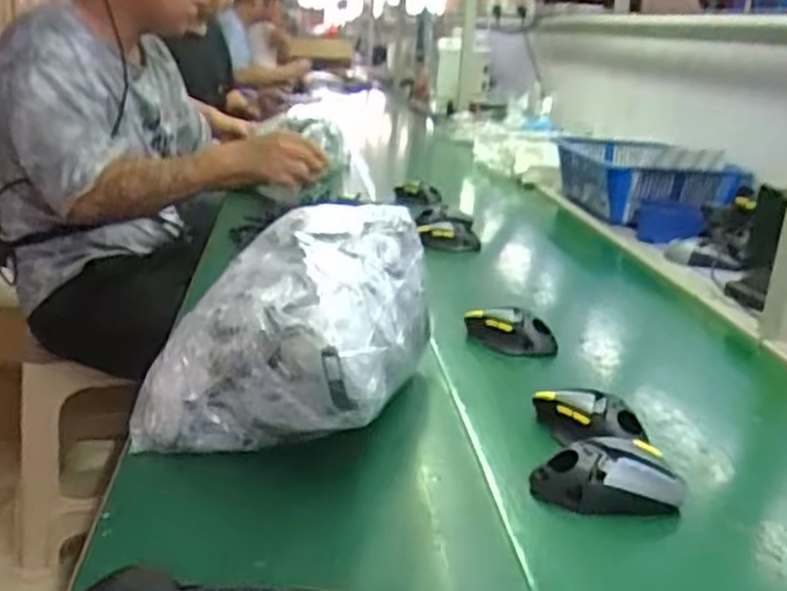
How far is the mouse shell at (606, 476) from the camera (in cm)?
61.7
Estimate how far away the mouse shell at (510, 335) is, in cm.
90.5
